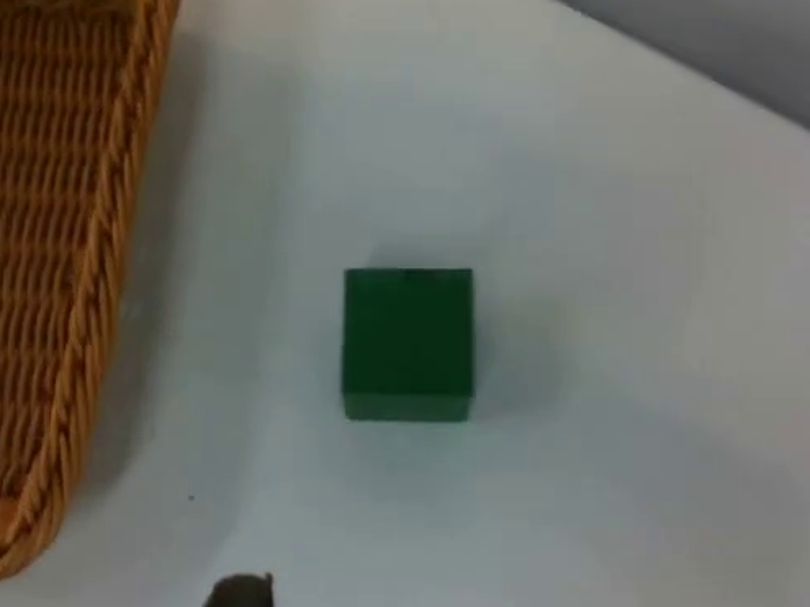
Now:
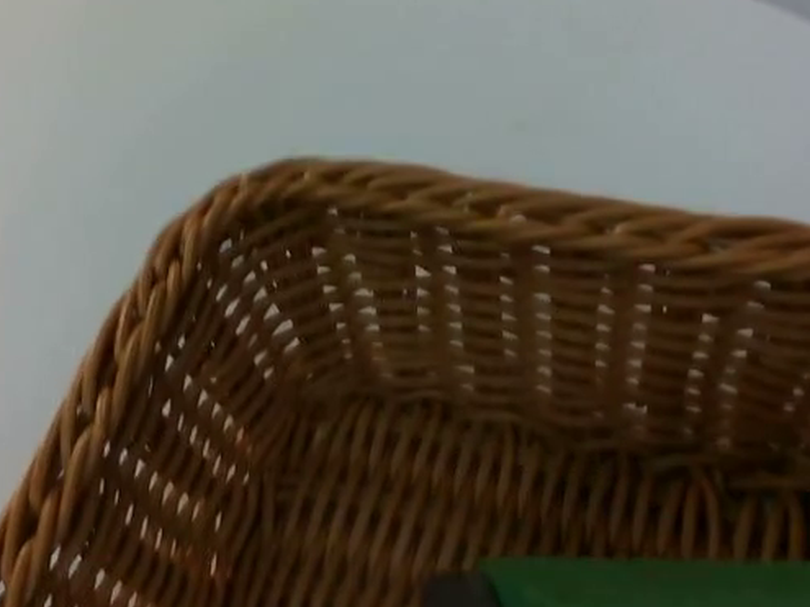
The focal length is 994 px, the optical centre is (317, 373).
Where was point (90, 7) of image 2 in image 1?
out of view
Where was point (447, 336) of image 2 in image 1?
out of view
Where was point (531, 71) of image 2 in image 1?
out of view
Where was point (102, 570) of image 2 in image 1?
out of view
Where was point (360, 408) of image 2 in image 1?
out of view
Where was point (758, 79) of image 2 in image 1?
out of view
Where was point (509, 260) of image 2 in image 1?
out of view
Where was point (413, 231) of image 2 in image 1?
out of view
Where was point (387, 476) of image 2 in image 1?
out of view
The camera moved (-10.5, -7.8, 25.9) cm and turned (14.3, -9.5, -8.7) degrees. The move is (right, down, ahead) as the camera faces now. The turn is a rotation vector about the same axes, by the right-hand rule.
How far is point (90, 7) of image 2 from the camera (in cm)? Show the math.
Match in image 1: out of view, so can't triangulate
Depth ~ 38.2 cm
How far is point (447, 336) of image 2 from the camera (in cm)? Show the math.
Match in image 1: out of view, so can't triangulate
Depth ~ 24.6 cm
